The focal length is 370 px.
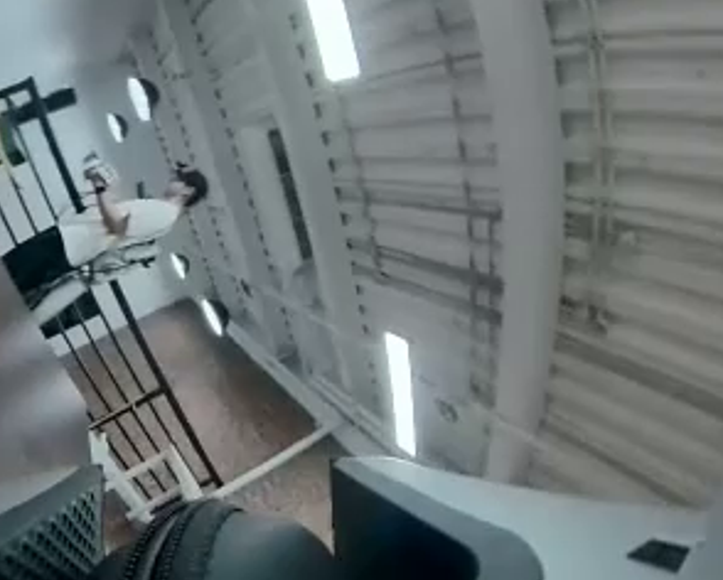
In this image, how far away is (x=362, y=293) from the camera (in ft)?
11.875

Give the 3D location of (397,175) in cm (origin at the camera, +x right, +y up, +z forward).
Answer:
(27.6, 80.7, 269.1)

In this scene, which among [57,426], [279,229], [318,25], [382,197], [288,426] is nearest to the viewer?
[57,426]

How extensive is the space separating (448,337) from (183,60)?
3967 millimetres

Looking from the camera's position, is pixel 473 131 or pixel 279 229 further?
pixel 279 229

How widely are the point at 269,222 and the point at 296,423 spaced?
2.444 metres

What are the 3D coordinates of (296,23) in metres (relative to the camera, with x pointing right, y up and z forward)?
(-0.376, 2.098, 2.543)

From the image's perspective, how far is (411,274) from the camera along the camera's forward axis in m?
3.041

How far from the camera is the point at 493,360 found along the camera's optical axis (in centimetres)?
275.1

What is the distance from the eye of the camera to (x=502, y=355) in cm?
223.3

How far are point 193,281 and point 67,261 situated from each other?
3945 millimetres

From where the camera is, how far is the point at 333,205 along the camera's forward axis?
3.221m

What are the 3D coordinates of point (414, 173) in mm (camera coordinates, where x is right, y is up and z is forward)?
(382, 787, 2581)

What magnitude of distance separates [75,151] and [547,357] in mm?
5329

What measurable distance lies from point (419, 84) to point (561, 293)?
1.464 meters

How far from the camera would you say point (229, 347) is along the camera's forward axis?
5381 mm

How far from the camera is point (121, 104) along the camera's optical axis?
12.589 feet

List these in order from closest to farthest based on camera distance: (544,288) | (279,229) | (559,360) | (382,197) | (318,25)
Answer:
1. (318,25)
2. (544,288)
3. (559,360)
4. (382,197)
5. (279,229)

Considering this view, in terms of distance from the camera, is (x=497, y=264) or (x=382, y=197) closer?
(x=497, y=264)

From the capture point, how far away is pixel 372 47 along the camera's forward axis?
2.260m

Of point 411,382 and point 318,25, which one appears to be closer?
point 318,25

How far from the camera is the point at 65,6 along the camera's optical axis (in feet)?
7.836

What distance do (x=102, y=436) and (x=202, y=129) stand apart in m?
3.500
